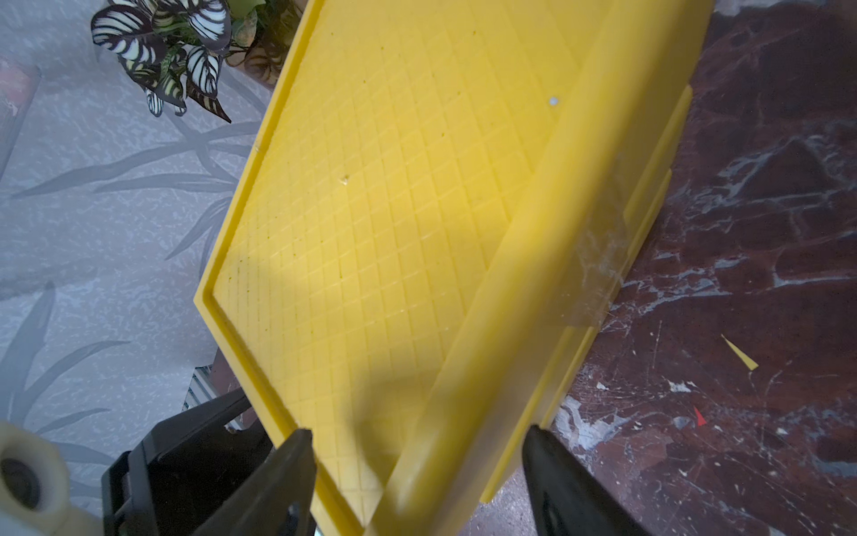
To line the gripper up with the yellow plastic drawer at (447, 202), it should move 0.009 m to the right and 0.062 m up.
Depth-wise, along the approach, the yellow plastic drawer lies in front of the fingers by 0.035 m.
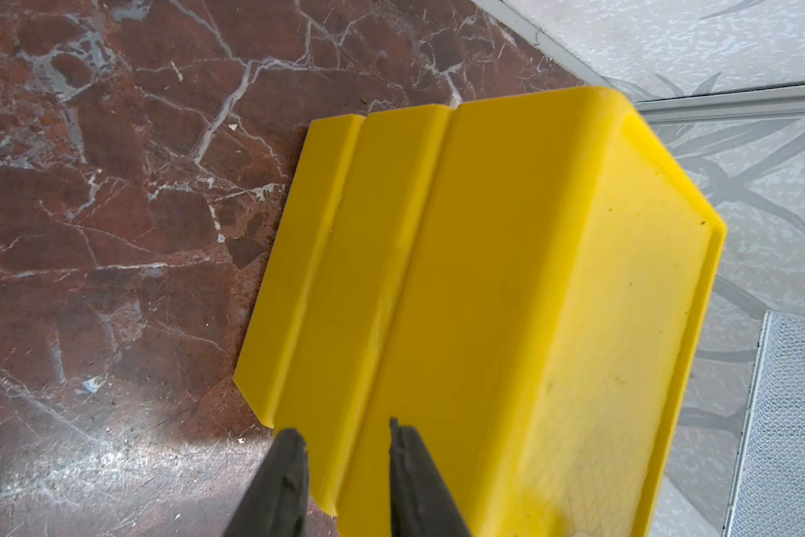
Depth-wise, along the approach, the yellow plastic drawer housing at (516, 335) lies in front of the fingers by 0.045 m.
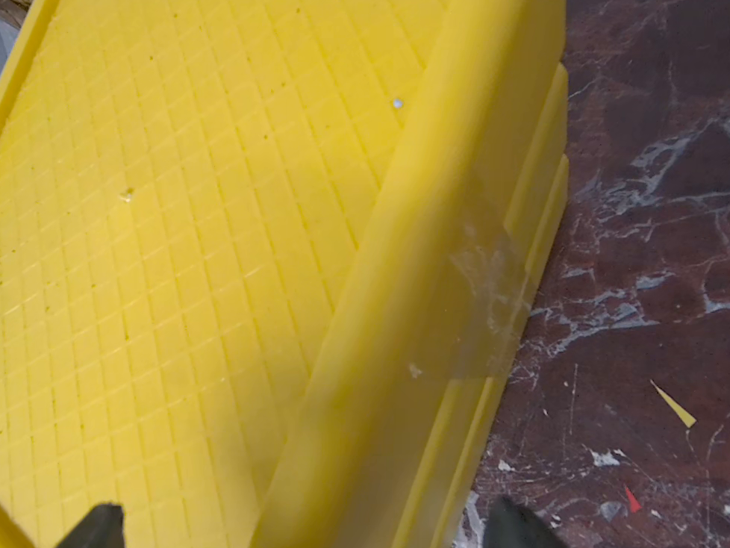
Depth-wise, along the approach, the yellow plastic drawer at (210, 320) lies in front of the fingers by 0.043 m.
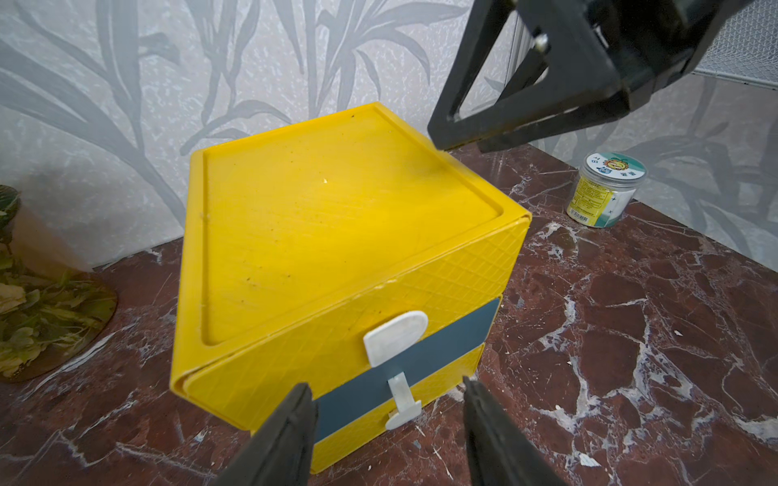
Depth-wise, along the approach, the yellow case at (344, 228) lies in front of the fingers by 0.084 m.
